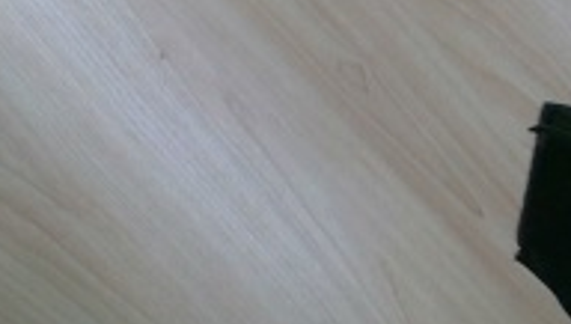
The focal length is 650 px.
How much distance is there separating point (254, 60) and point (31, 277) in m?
0.145

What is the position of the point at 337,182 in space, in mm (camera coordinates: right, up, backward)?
(24, -10, -334)

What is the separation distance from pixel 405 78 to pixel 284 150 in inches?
3.05

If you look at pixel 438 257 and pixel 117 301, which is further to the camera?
pixel 438 257

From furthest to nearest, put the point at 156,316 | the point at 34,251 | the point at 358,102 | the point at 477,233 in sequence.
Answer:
the point at 477,233, the point at 358,102, the point at 156,316, the point at 34,251

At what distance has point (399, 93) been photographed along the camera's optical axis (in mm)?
346

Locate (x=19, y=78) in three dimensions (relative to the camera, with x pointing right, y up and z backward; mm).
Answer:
(-120, 37, -277)

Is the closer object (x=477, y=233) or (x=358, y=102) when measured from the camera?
(x=358, y=102)

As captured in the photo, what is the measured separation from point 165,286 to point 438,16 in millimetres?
199

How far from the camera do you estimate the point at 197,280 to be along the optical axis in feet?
1.015

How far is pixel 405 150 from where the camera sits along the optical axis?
34.8 cm

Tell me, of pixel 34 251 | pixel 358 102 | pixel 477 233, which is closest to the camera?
pixel 34 251

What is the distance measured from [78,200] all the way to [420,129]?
178 mm

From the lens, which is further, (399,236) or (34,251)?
(399,236)

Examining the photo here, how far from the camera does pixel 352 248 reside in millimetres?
338

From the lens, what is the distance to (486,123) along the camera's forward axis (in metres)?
0.365

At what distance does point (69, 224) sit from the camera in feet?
0.942

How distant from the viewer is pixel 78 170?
288mm

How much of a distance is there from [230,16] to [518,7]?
0.545 feet

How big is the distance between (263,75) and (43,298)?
146 millimetres

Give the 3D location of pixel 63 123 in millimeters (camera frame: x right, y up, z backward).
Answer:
(-101, 17, -285)

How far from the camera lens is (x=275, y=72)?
321mm

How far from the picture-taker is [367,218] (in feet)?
1.117
